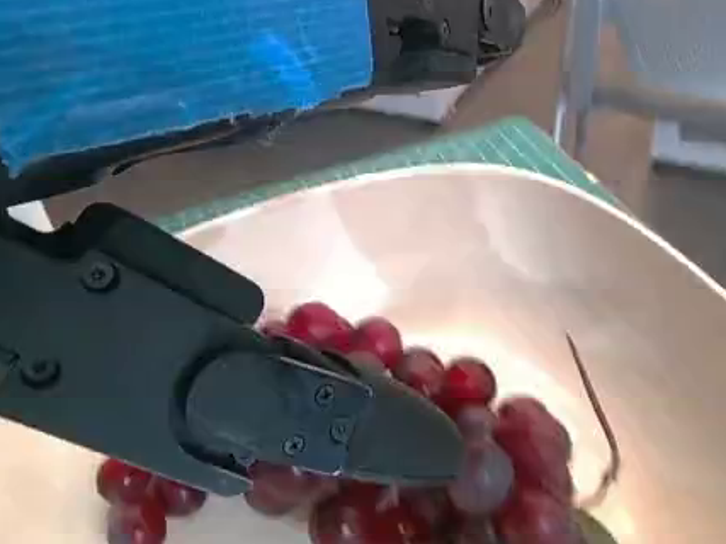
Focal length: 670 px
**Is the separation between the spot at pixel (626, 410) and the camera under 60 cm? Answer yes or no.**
Yes

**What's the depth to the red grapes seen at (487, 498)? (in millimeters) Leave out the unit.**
175

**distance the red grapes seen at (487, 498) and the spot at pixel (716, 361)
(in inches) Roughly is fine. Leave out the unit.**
4

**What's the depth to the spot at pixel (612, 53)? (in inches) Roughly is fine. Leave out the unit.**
43

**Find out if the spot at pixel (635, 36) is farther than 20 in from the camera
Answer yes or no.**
Yes

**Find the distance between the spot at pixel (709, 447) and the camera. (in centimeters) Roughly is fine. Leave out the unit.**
21

